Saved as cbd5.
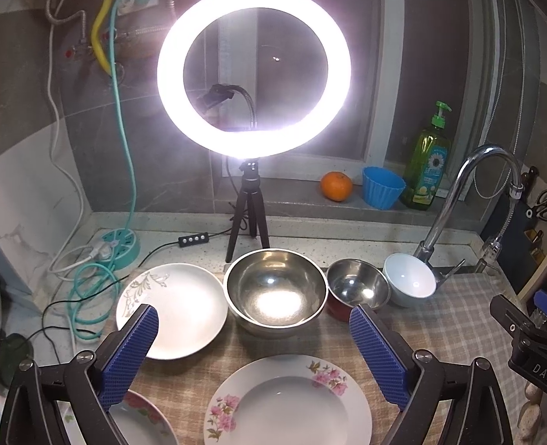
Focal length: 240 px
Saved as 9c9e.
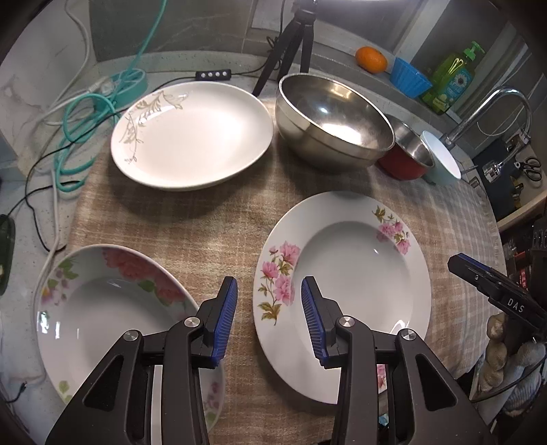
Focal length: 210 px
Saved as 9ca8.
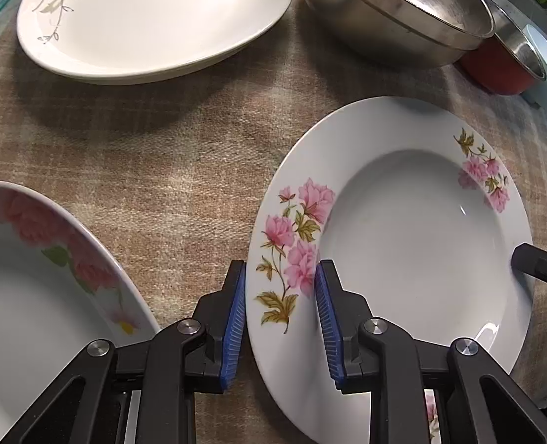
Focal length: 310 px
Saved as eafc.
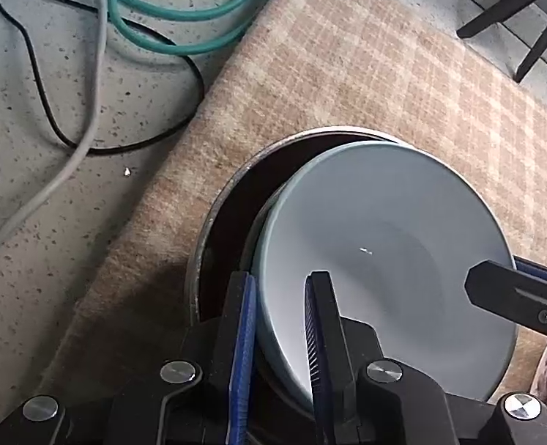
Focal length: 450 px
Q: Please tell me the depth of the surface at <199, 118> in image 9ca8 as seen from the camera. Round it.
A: ~15 cm
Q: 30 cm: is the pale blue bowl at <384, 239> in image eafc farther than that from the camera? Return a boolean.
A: false
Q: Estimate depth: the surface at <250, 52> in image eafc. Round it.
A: ~25 cm
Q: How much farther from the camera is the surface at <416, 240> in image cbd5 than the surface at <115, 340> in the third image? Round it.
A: 47 cm
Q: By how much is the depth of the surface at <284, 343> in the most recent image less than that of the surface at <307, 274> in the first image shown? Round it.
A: 23 cm
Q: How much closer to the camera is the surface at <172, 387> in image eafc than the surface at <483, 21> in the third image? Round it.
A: 6 cm
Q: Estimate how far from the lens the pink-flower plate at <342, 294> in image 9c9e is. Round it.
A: ~18 cm
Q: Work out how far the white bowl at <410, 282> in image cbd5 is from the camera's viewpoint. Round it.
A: ~39 cm
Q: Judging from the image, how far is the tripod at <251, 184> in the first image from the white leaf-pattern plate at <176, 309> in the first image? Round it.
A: ~24 cm
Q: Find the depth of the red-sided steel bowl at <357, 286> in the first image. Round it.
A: ~39 cm
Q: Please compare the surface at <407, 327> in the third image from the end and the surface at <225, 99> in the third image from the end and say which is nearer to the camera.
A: the surface at <407, 327> in the third image from the end
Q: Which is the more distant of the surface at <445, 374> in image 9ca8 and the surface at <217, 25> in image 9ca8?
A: the surface at <217, 25> in image 9ca8
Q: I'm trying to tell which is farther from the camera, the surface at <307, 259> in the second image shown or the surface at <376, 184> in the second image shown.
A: the surface at <376, 184> in the second image shown
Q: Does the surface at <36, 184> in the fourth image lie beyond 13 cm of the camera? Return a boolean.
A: true
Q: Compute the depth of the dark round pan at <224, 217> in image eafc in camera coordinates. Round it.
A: ~16 cm
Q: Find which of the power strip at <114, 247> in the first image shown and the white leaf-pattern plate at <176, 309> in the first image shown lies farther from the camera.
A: the power strip
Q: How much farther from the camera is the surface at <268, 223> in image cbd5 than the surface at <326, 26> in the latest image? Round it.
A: 24 cm
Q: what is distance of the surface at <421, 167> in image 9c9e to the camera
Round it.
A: ~22 cm
